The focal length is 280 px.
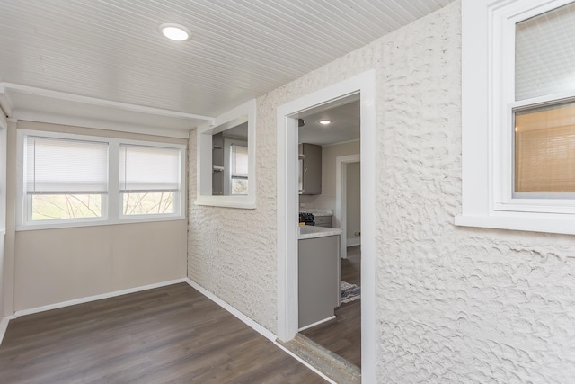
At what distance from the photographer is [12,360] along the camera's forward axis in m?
2.35

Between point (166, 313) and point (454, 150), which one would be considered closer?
point (454, 150)

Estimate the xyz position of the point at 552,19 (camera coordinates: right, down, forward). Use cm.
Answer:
(115, -75, 123)

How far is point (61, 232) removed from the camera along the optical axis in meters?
3.49

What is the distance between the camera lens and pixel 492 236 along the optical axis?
1.32 meters

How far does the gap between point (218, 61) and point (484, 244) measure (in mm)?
2025

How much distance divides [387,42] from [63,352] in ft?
11.6

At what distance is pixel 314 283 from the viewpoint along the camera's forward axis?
9.52 ft

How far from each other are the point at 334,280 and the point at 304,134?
2735 millimetres

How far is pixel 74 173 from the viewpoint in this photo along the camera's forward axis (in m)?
3.58

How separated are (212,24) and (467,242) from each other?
5.91ft

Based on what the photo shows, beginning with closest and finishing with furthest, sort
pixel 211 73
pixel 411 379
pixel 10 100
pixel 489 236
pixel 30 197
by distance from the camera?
pixel 489 236, pixel 411 379, pixel 211 73, pixel 10 100, pixel 30 197

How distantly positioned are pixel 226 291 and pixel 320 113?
250 cm

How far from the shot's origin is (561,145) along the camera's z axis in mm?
1209

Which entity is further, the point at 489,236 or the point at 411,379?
the point at 411,379

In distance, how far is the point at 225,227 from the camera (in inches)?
135

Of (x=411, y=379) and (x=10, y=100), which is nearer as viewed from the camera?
(x=411, y=379)

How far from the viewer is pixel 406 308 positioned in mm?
1644

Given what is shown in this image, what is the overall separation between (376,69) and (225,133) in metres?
3.14

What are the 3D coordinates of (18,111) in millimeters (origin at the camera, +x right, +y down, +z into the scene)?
(-3002, -902, 3160)

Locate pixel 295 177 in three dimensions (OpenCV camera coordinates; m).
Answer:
(0.07, -0.13, 2.56)

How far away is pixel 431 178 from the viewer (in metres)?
1.54

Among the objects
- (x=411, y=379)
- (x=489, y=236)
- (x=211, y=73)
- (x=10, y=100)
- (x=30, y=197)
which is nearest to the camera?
(x=489, y=236)
